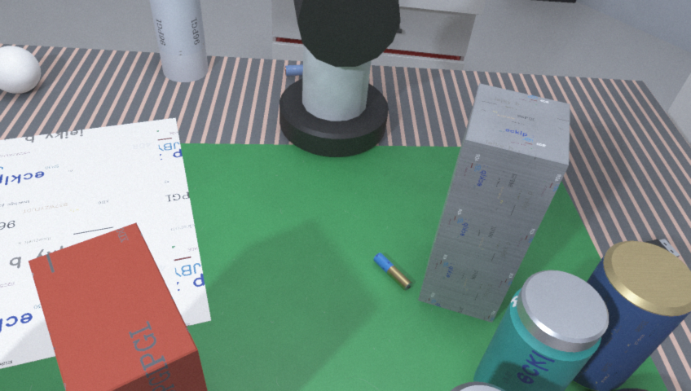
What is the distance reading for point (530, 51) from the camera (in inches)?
97.29

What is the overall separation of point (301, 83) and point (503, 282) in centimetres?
36.3

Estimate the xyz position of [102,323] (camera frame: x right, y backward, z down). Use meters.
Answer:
(-0.123, -0.275, 0.065)

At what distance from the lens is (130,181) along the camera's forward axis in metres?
0.583

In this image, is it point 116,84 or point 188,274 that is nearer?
point 188,274

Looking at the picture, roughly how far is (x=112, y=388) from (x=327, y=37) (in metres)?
0.383

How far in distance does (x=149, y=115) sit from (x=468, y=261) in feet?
1.432

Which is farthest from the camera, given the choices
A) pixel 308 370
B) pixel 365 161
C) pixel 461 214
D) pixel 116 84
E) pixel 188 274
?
pixel 116 84

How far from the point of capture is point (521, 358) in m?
0.364

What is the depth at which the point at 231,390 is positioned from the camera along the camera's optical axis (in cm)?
42.8

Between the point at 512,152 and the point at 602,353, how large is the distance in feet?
0.590

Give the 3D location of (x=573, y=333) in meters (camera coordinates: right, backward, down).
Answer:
(0.141, -0.336, 0.086)

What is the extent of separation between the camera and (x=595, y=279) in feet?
1.324

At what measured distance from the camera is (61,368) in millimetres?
256

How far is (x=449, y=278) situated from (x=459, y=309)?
0.139 feet

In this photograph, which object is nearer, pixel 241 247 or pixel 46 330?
pixel 46 330

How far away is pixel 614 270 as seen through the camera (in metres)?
0.386

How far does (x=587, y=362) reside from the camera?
429 mm

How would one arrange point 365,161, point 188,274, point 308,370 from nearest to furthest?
point 308,370 → point 188,274 → point 365,161

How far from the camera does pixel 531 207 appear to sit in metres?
0.388

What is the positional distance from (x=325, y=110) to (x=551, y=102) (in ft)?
0.917

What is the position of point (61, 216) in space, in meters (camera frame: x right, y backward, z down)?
(-0.284, -0.542, 0.021)
